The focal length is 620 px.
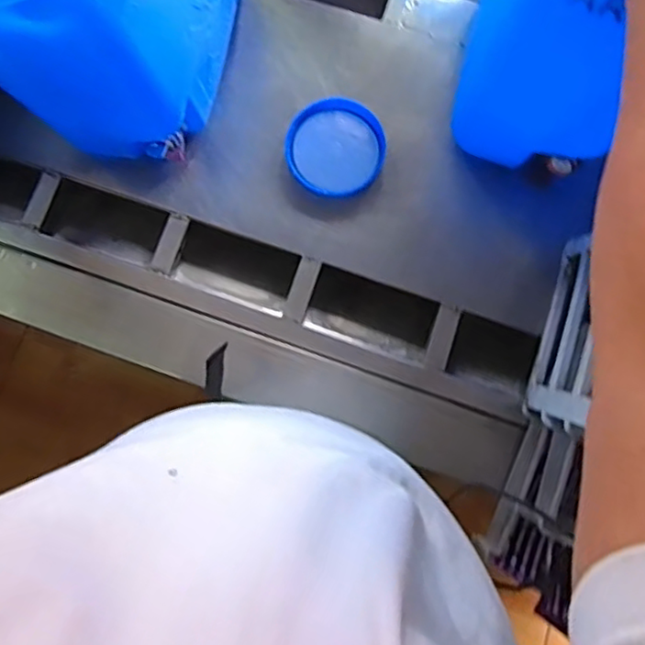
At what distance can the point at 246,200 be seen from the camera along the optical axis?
744mm

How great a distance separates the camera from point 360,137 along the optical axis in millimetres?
716

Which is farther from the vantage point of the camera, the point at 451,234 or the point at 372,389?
the point at 372,389

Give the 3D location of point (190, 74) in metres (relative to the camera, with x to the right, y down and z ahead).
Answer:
(-0.134, -0.253, 0.583)

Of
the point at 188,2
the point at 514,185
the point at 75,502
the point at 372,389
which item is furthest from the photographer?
the point at 372,389

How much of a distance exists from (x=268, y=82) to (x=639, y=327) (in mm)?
620

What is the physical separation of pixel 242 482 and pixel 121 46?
0.338m

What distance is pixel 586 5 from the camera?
15.11 inches

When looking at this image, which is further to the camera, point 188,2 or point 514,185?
point 514,185

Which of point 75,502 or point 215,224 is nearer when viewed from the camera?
point 75,502

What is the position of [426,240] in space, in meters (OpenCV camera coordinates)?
(0.123, -0.104, 0.728)

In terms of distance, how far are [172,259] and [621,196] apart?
555 millimetres

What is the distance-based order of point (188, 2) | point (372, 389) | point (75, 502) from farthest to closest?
point (372, 389), point (188, 2), point (75, 502)

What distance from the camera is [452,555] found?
0.409m

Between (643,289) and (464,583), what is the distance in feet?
0.728

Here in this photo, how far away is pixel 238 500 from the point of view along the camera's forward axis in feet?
1.111

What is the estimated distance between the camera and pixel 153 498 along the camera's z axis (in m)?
0.330

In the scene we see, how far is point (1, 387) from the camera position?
131.9 centimetres

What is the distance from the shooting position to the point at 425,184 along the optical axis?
734 mm

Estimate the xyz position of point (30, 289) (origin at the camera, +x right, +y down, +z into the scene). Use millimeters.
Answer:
(-345, -48, 737)

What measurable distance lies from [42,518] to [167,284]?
46.8 cm

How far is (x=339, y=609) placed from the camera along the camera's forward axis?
0.865 ft

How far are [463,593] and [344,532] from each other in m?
0.120
